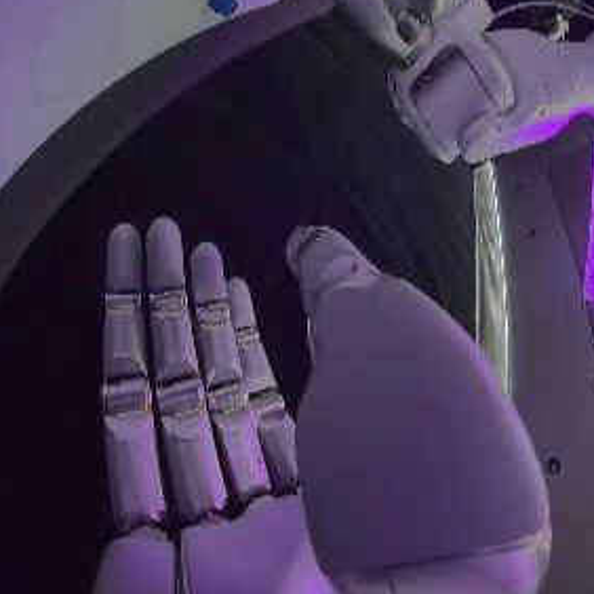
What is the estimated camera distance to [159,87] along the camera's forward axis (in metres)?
0.266

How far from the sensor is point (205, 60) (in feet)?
1.028

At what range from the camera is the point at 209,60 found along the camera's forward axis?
32.3 cm

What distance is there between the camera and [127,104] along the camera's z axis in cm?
23.3

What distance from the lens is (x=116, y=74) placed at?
0.553 ft
